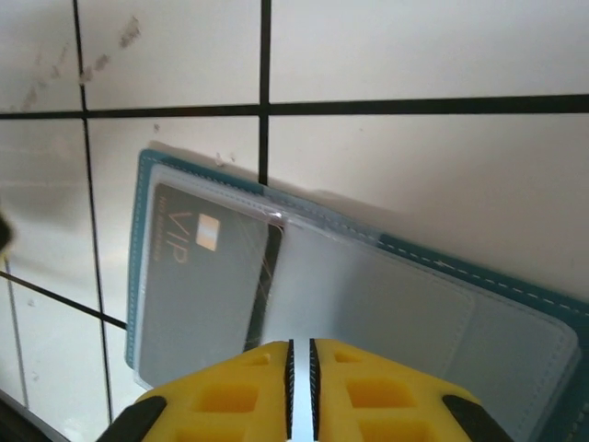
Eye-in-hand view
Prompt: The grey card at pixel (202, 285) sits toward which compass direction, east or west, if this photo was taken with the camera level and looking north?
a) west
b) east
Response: a

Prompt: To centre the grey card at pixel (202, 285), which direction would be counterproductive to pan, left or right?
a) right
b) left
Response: a

